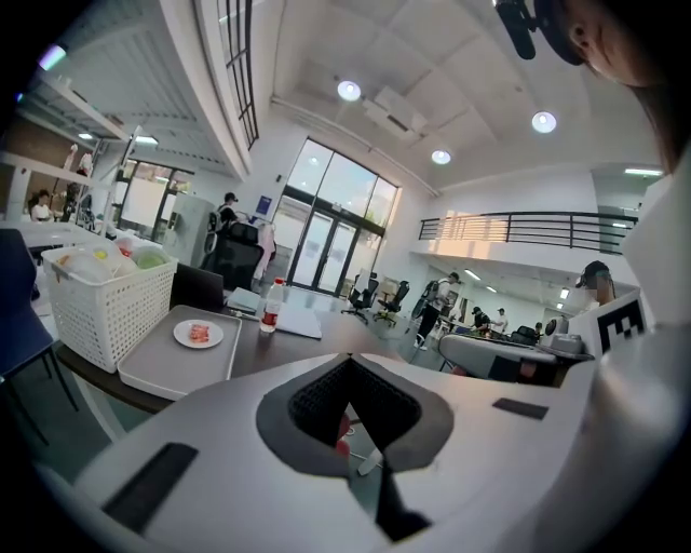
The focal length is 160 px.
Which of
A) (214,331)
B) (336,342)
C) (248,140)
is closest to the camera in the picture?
(214,331)

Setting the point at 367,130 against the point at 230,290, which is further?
the point at 367,130

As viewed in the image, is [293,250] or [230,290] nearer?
[230,290]

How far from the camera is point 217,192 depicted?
3062 millimetres

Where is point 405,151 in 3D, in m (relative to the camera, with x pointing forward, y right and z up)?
(4.415, 1.849, 3.942)

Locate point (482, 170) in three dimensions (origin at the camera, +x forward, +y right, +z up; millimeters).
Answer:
(3380, 3780, 2923)

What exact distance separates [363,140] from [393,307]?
4.622 meters

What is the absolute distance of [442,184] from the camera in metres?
4.614

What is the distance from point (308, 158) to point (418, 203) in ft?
12.742

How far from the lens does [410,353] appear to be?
2823 mm

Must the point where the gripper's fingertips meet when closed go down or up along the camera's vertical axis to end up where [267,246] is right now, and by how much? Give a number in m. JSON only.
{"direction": "up", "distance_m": 0.615}

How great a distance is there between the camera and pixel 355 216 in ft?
15.810

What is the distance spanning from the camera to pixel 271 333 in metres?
0.604

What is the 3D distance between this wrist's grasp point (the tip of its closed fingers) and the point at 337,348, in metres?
0.625

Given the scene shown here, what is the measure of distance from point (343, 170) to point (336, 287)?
3602mm

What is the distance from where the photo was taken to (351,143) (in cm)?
408.8

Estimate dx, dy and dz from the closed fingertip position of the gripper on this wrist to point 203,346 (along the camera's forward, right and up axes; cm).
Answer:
(23.2, -40.8, -14.8)

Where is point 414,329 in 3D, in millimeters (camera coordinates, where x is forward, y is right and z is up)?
(4280, 1851, -1596)

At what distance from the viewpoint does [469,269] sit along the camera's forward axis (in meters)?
4.412

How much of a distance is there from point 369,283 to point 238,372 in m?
2.971

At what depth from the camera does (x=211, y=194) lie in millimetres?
3004

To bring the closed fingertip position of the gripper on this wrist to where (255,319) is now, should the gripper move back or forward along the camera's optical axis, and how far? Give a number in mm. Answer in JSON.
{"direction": "forward", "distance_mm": 543}

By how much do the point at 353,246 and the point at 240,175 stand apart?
355.3cm

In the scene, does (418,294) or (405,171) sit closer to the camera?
(405,171)

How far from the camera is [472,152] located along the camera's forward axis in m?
3.606

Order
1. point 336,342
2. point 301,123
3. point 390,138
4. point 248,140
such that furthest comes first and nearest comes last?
point 390,138 > point 301,123 > point 248,140 > point 336,342

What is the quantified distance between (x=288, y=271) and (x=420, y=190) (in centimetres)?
518.8
